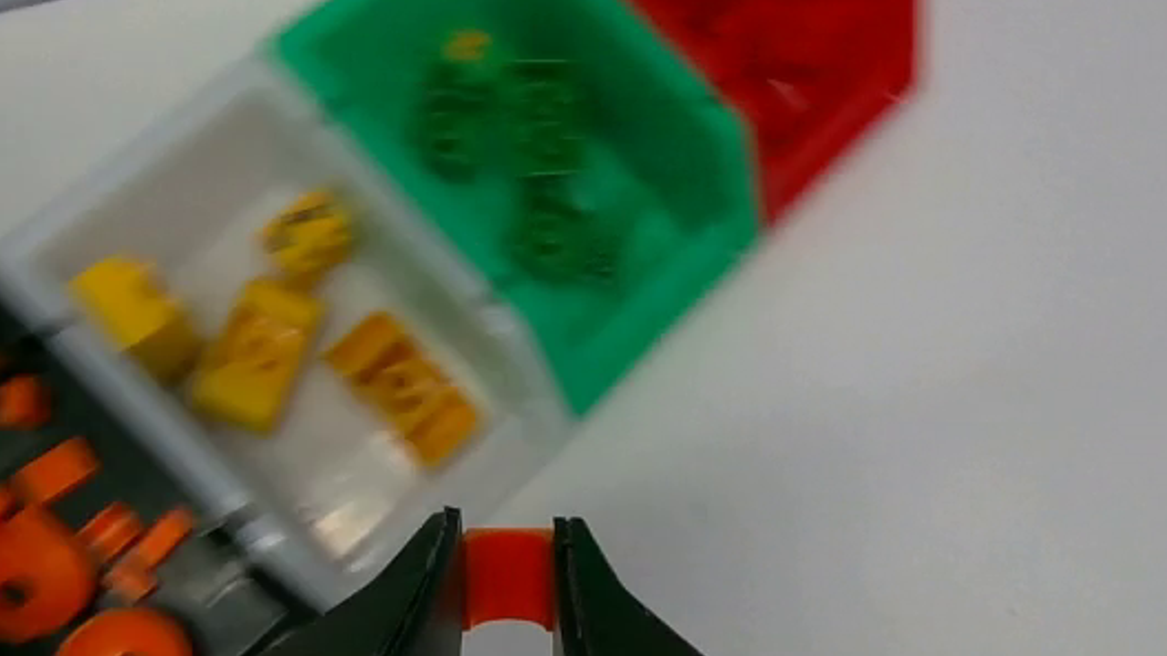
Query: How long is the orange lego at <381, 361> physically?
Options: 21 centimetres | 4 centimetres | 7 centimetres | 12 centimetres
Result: 7 centimetres
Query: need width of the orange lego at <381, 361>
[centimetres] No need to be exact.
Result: 3 centimetres
